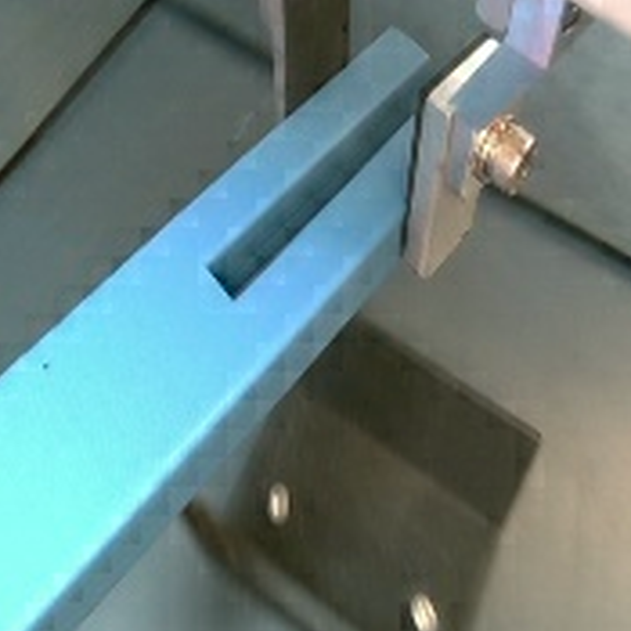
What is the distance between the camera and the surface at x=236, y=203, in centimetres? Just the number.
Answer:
14.4
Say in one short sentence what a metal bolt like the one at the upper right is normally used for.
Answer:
It is used to fasten parts together.
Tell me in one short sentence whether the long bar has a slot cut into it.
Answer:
Yes, the long bar has a slot cut into it.
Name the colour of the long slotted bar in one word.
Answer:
Blue
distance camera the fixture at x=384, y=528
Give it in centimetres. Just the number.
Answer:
26.9
